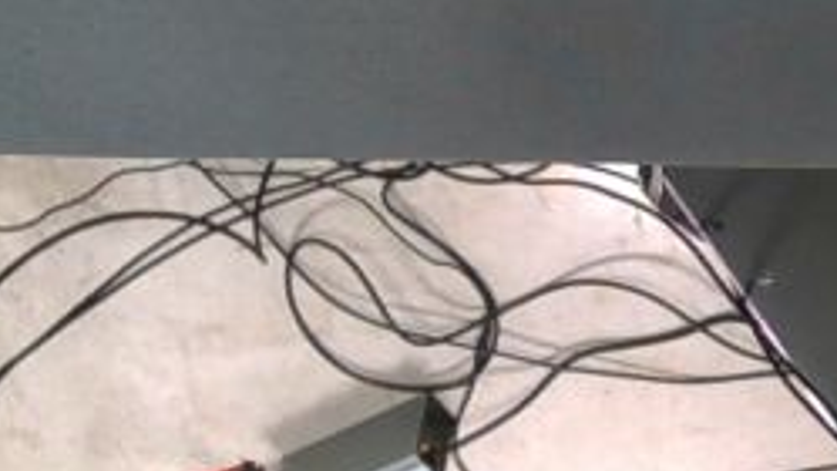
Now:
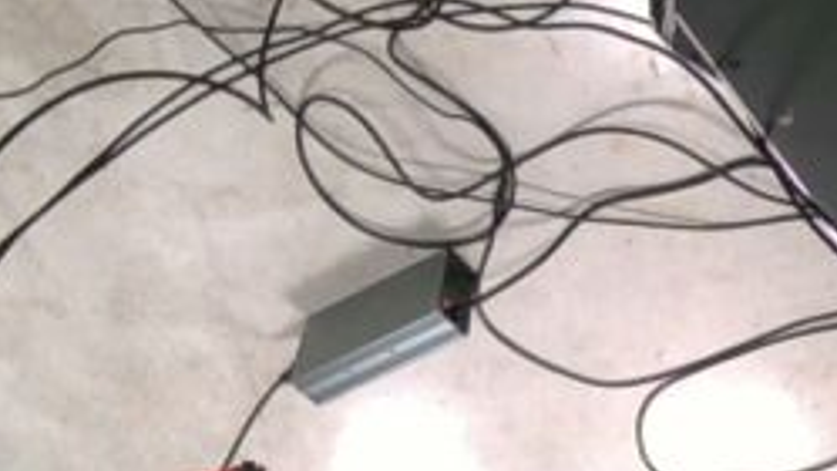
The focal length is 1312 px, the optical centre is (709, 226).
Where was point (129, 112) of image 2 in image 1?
[126, 250]
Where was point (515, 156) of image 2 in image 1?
[500, 304]
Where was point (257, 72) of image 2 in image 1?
[253, 215]
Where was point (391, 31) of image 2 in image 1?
[386, 180]
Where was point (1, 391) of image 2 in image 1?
out of view
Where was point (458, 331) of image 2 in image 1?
out of view
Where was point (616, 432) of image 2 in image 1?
out of view
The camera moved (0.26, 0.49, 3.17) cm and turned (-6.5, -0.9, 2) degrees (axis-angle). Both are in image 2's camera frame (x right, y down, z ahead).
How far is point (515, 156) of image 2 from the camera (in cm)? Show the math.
Match in image 1: (500, 304)
Lens distortion: small
Corrected for the turn = (500, 304) rotated by (6.5, 0.9, -2) degrees = (521, 162)
Shift in x = 521 − 515 = 6 px, too small to triangulate
Depth ≈ 132.3 cm
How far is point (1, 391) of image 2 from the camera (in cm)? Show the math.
Match in image 1: out of view, so can't triangulate
Depth ≈ 153.2 cm
